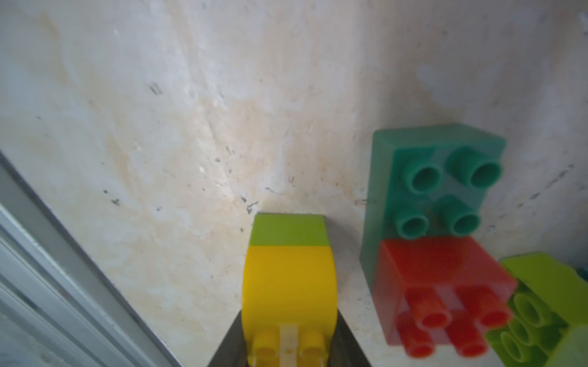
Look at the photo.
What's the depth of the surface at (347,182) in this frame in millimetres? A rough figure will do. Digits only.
83

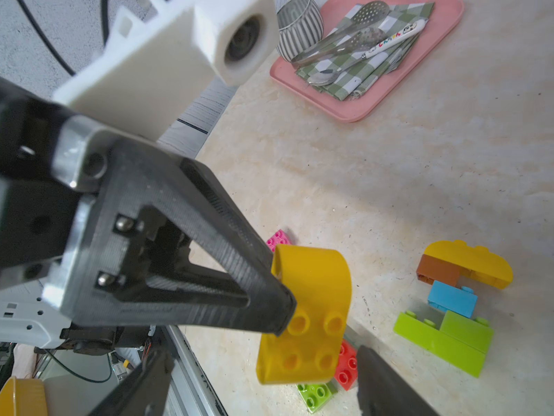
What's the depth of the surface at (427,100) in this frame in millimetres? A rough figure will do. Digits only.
331

